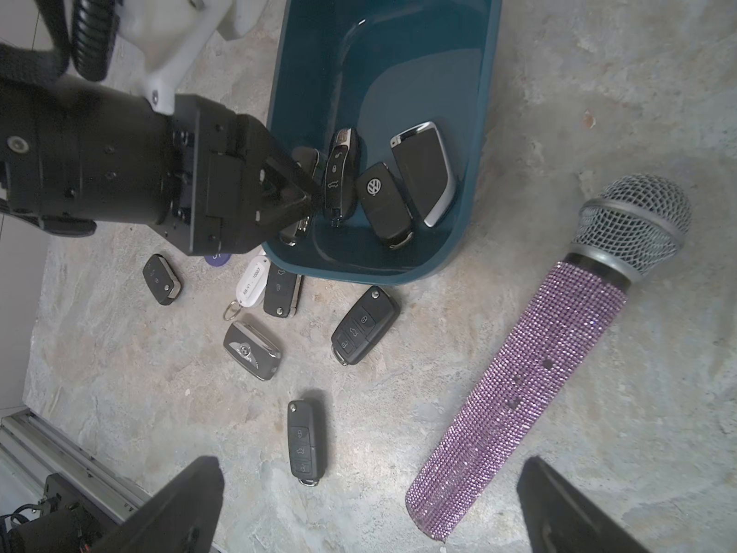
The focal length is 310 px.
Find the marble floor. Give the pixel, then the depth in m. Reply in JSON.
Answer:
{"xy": [655, 144], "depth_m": 0.200}

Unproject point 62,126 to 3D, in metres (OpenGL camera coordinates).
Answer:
(-0.139, 0.064, -0.143)

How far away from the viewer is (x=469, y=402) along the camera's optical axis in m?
0.20

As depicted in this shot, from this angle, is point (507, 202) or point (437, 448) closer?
point (437, 448)

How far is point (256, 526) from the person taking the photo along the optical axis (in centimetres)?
29.9

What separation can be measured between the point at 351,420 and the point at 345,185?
18.9 centimetres

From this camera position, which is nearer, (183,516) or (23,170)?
(183,516)

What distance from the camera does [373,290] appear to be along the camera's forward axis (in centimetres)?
25.6

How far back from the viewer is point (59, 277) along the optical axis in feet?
1.75

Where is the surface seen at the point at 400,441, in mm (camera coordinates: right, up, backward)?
(26, -126, -249)

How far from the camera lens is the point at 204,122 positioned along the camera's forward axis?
16.2 centimetres

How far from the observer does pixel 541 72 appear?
234 millimetres

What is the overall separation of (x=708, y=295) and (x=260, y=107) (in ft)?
1.38

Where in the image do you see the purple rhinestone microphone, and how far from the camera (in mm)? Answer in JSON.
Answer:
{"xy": [536, 359], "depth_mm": 179}

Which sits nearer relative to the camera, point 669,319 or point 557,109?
point 669,319

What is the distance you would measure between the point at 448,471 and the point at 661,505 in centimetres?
12.4

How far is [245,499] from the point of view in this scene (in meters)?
0.31

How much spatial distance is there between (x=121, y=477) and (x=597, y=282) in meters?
0.57

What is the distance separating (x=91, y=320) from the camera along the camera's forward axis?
47.5 cm
